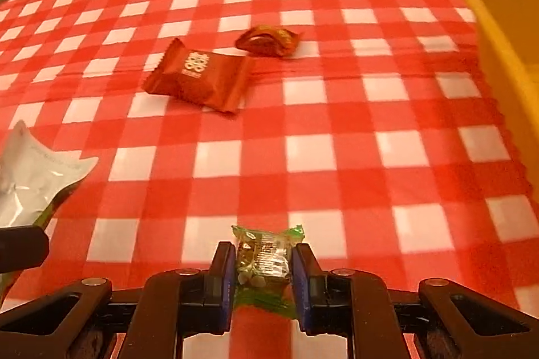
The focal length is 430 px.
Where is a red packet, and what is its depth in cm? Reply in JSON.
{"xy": [198, 75], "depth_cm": 27.8}
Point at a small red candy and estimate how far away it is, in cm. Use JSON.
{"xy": [267, 40], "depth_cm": 31.3}
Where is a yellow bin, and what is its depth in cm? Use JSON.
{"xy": [525, 25], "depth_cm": 26.8}
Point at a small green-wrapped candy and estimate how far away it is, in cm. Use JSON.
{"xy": [265, 258], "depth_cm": 13.5}
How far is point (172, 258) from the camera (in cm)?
20.9
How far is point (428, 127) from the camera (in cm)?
25.3
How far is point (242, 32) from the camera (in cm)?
35.3
